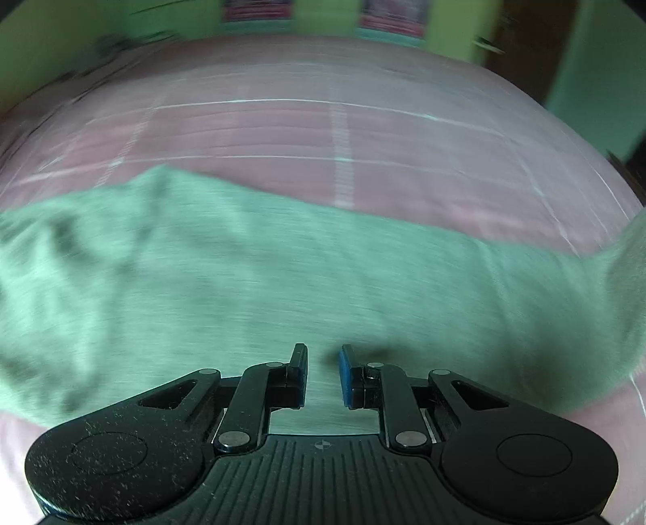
sensor-to-point at (149, 65) distance (m)	0.646
distance between the point at (149, 65) and the point at (514, 263) (m)	1.049
the point at (348, 232) z distance from camera (m)	0.241
the point at (514, 263) camera range (m)	0.244
the point at (200, 299) depth (from camera) (m)	0.192
